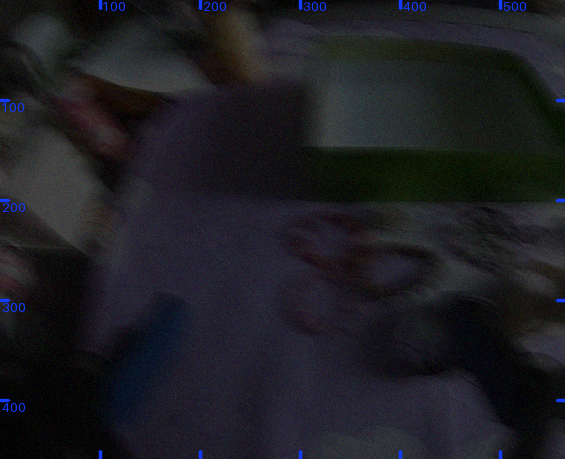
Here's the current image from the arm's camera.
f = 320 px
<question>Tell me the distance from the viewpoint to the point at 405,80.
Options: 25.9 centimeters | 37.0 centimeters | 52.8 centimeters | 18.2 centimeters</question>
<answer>37.0 centimeters</answer>
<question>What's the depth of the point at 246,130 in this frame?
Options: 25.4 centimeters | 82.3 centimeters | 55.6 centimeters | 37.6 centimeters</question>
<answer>37.6 centimeters</answer>
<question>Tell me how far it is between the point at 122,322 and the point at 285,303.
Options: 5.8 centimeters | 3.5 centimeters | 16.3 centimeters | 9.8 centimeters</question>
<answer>16.3 centimeters</answer>
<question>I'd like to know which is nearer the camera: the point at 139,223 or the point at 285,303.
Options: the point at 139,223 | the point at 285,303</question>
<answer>the point at 285,303</answer>
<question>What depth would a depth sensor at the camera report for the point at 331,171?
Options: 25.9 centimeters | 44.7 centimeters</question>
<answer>25.9 centimeters</answer>
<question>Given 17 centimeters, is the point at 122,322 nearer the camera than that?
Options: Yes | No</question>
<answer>No</answer>
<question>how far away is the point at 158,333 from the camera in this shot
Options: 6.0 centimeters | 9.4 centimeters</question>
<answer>9.4 centimeters</answer>
